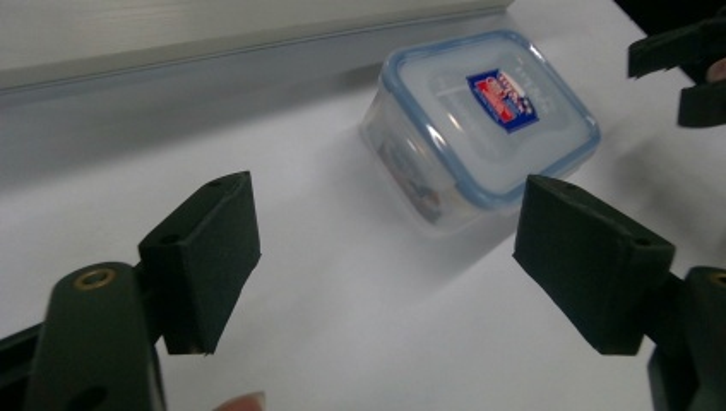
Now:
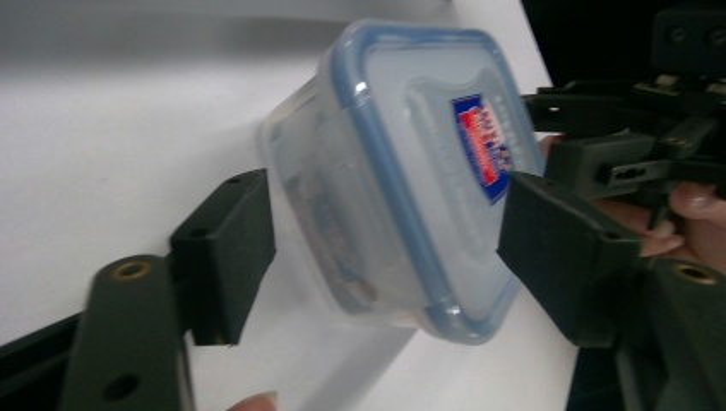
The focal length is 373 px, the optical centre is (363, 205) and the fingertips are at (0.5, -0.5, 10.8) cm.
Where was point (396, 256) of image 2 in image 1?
[435, 164]
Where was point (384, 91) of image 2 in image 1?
[414, 82]
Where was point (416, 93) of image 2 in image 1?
[438, 79]
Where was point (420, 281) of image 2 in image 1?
[449, 171]
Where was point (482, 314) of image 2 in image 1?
[504, 190]
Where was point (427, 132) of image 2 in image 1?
[448, 98]
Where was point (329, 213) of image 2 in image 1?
[401, 157]
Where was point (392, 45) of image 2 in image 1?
[418, 56]
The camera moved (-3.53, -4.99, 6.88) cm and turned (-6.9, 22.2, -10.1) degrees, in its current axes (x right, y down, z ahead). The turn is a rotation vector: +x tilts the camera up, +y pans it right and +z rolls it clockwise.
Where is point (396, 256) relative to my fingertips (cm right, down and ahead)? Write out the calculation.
Match in image 1: (435, 164)
Lens distortion: small
Without the rotation = (435, 164) rotated by (6.9, -22.2, 10.1) degrees = (300, 118)
Parallax in y = 118 − 256 = -138 px
Pixels from centre = 118 − 205 = -87 px
Depth = (focal length × move down − pixels from centre × move ahead) / parallax = (373 × (-4.99) − (-87) × 6.88) / (-138) = (-1861.27 − (-598.56)) / (-138) = -1262.71 / (-138) = 9.2 cm
Right of the camera = (x − centre x) × depth / focal length = (396 − 363) × 9.2 / 373 = 0.8 cm
Down from the camera = (y − centre y) × depth / focal length = (256 − 205) × 9.2 / 373 = 1.3 cm
From the fingertips = (right, down, depth) − fingertips = (0.8, 1.3, 9.2) − (0.5, -0.5, 10.8) = (0.3, 1.8, -1.6) cm
Between the fingers? maybe
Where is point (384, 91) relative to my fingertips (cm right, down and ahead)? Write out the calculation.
Match in image 1: (414, 82)
Lens distortion: small
Without the rotation = (414, 82) rotated by (6.9, -22.2, 10.1) degrees = (293, 26)
Parallax in x = 293 − 384 = -91 px
Pixels from centre = 293 − 363 = -70 px
Depth = (focal length × move right − pixels from centre × move ahead) / parallax = (373 × (-3.53) − (-70) × 6.88) / (-91) = (-1316.69 − (-481.6)) / (-91) = -835.09 / (-91) = 9.2 cm
Right of the camera = (x − centre x) × depth / focal length = (384 − 363) × 9.2 / 373 = 0.5 cm
Down from the camera = (y − centre y) × depth / focal length = (91 − 205) × 9.2 / 373 = -2.8 cm
From the fingertips = (right, down, depth) − fingertips = (0.5, -2.8, 9.2) − (0.5, -0.5, 10.8) = (0.0, -2.3, -1.6) cm
Between the fingers? no
